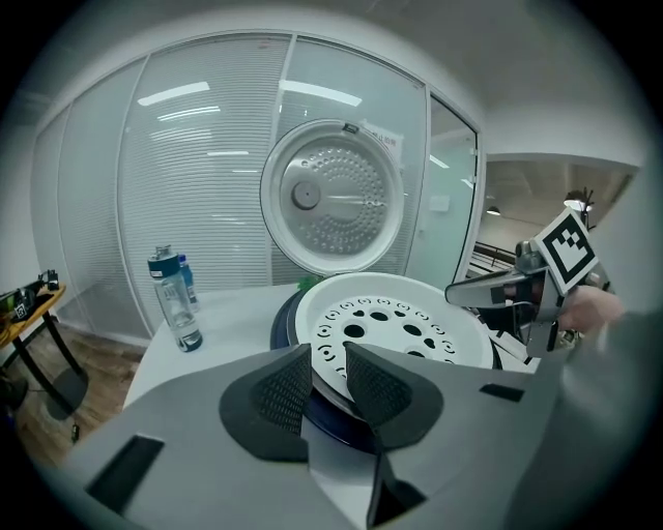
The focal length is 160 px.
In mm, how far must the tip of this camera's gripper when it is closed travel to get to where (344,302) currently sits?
112

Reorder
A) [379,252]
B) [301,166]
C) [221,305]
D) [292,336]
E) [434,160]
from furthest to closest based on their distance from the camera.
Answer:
1. [434,160]
2. [221,305]
3. [379,252]
4. [301,166]
5. [292,336]

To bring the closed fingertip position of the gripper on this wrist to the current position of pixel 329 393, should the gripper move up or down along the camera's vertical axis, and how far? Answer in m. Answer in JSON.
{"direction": "down", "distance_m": 0.040}

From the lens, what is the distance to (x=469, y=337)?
15.0 cm

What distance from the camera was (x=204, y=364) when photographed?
27.0 centimetres

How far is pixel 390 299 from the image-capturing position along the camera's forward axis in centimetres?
23.9

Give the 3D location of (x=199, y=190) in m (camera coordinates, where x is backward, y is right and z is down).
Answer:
(-0.671, -0.720, -0.426)

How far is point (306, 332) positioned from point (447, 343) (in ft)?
0.609

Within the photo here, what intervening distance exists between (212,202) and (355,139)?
863 mm

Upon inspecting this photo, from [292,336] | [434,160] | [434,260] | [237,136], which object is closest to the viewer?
[292,336]

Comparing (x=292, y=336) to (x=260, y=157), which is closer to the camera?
(x=292, y=336)

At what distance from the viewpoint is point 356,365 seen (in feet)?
0.305

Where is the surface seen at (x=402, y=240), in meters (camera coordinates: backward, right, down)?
(-1.197, 0.593, -0.219)

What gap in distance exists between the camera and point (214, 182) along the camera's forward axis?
686 mm

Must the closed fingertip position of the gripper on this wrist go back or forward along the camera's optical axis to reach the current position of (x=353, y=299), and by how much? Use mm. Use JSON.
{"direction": "forward", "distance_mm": 119}

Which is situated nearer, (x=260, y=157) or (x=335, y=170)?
(x=335, y=170)

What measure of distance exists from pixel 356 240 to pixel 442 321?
0.645 feet

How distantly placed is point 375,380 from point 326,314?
125mm

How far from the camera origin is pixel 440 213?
168.4 cm

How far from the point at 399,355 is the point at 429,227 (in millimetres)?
2295

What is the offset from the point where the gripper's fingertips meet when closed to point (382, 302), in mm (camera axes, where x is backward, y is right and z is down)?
(-121, 74, 1)

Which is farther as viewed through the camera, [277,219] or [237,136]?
[237,136]

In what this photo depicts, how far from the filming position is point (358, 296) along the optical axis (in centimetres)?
23.6

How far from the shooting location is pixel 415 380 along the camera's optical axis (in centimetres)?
5.7

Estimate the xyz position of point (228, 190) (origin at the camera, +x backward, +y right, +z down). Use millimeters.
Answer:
(-727, -556, -424)

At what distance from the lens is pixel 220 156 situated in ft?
2.114

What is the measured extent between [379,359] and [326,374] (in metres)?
0.050
